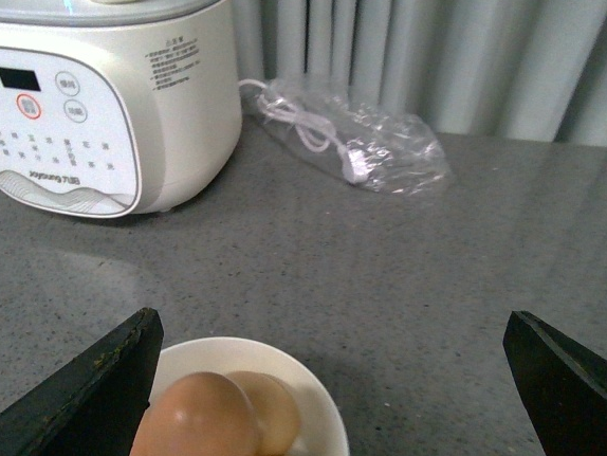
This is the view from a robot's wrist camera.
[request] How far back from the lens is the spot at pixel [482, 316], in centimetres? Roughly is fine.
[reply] Roughly 30 cm.
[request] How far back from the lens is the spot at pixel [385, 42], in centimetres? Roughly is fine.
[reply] Roughly 49 cm.
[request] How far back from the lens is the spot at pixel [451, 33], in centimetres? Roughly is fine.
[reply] Roughly 50 cm.
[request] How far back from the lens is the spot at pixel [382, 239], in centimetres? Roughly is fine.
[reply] Roughly 37 cm.
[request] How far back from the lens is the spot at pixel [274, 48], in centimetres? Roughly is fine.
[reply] Roughly 53 cm.
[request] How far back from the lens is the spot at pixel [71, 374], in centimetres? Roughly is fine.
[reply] Roughly 7 cm.
